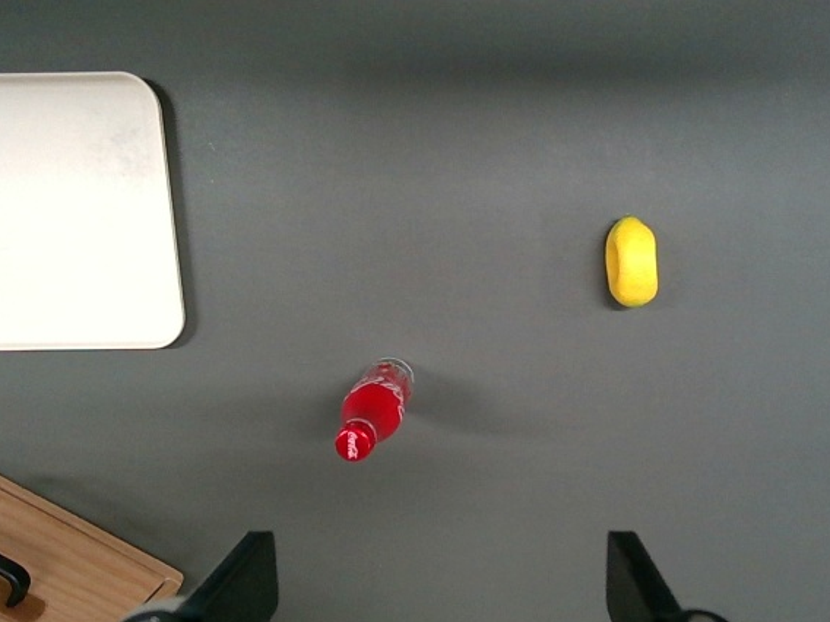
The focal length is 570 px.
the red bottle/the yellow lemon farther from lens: The yellow lemon.
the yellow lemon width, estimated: 5.2 cm.
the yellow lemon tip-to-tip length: 8.9 cm.
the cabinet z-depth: 57.1 cm.
